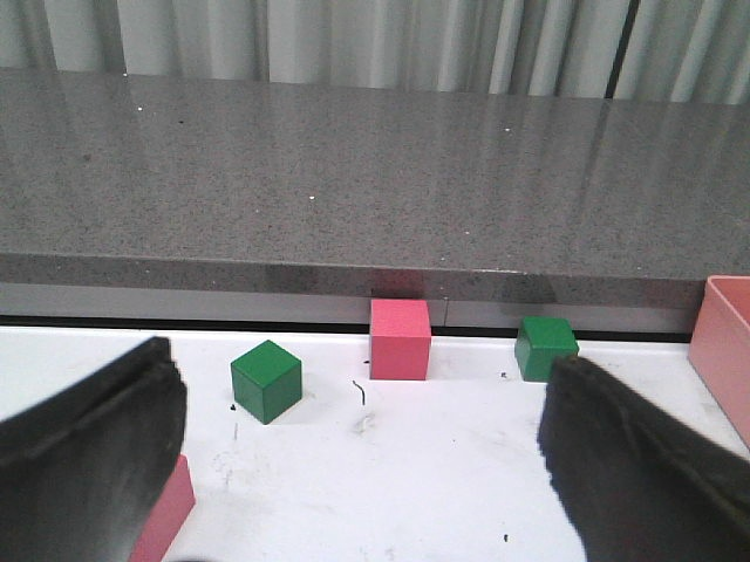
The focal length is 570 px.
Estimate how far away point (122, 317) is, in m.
0.650
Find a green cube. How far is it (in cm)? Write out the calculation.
Location: (266, 381)
Edges: (236, 402), (297, 358)
Span in the image = √((297 − 236)² + (402 − 358)²) = 75 px
Actual span ≈ 7.4 cm
Distance from the camera = focal length × actual span / span in the image = 570 × 7.4 / 75 = 56.2 cm
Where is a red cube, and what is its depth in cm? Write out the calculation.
Location: (399, 340)
Edges: (400, 300), (400, 379)
Span in the image = 379 − 300 = 79 px
Actual span ≈ 8.2 cm
Distance from the camera = focal length × actual span / span in the image = 570 × 8.2 / 79 = 59.2 cm
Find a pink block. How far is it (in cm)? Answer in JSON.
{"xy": [163, 515], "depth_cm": 42.0}
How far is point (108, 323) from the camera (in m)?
0.650
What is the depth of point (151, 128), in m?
0.889
